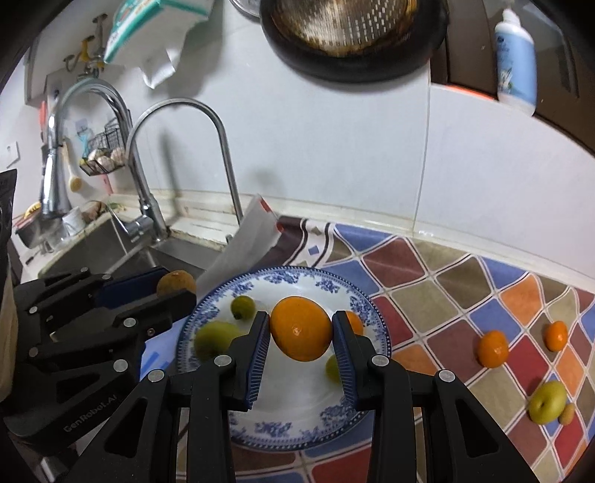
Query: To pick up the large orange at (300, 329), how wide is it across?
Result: It measures about 1.5in.
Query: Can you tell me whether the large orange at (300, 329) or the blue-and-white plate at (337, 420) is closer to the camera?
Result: That's the large orange.
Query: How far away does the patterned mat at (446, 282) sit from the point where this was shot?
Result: It's 10.5in away.
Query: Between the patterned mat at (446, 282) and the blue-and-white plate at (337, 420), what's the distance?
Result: About 9.0in apart.
